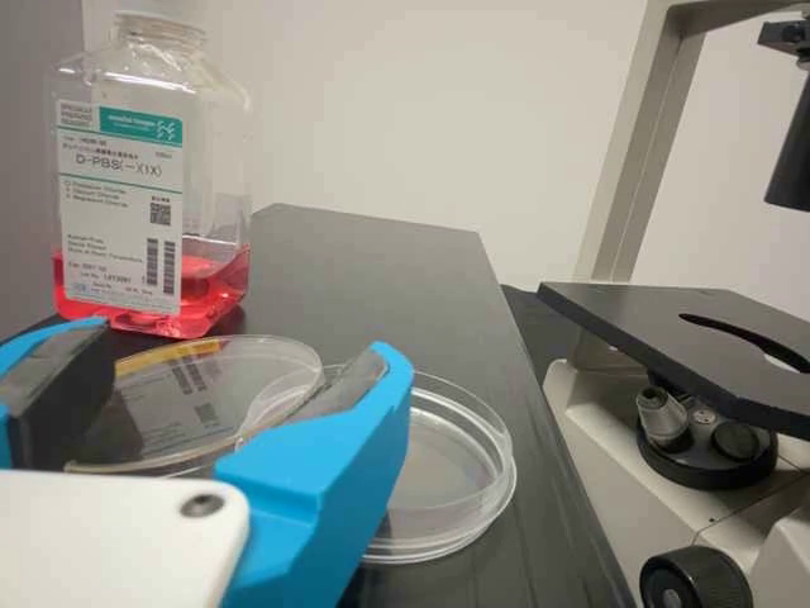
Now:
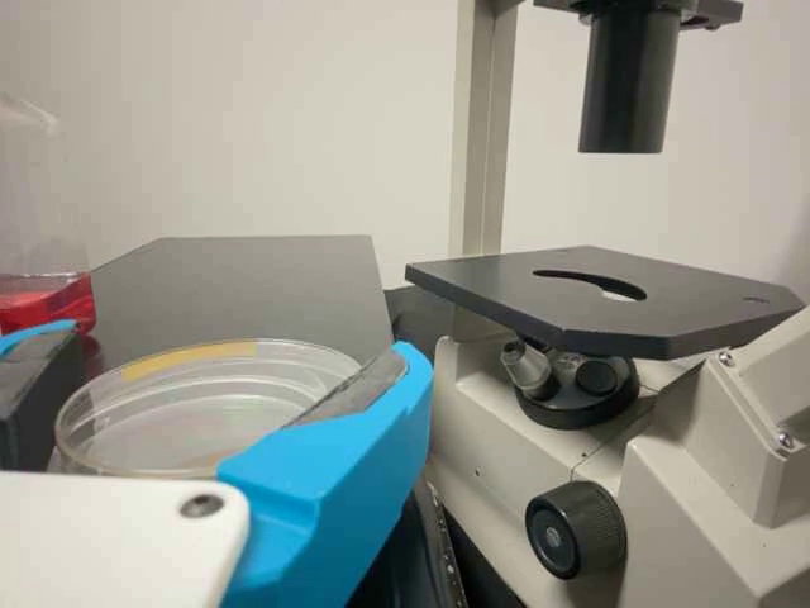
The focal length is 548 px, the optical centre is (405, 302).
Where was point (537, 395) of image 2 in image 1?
[666, 446]
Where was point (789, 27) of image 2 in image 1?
out of view
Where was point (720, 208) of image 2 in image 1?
out of view
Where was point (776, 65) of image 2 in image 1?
out of view
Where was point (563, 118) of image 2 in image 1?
[691, 145]
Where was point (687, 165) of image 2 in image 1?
out of view
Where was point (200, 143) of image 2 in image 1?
[319, 119]
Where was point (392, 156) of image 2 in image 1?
[503, 158]
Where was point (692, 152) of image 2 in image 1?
out of view
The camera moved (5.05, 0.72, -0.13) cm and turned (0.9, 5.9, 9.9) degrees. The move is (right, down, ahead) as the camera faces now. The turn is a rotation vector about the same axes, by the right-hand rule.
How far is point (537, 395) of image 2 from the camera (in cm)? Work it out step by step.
Match in image 1: (666, 446)
Lens distortion: small
With the camera's turn undone = (666, 446) rotated by (-0.9, -5.9, -9.9) degrees = (621, 408)
Parallax in x = 621 - 537 = 84 px
Pixels from centre = 621 - 405 = 216 px
Depth = (focal length * move right - pixels from centre * move ahead) / parallax = (548 * 5.05 - 216 * (-0.13)) / 84 = (2767.4 - (-28.08)) / 84 = 2795.48 / 84 = 33.3 cm
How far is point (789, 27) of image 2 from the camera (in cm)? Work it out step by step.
Match in image 1: out of view, so can't triangulate
Depth: about 81.5 cm
